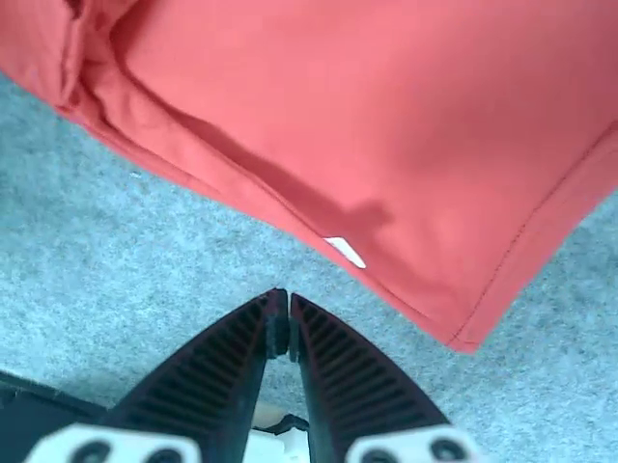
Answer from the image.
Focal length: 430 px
Prompt: Work out how far the spot at (204, 368) is from the camera's viewpoint.
Response: 3.7 inches

Prompt: please estimate depth for the spot at (238, 137)
Response: 6.9 inches

Prompt: Please report the distance between the lens and the spot at (55, 313).
Response: 9.0 inches

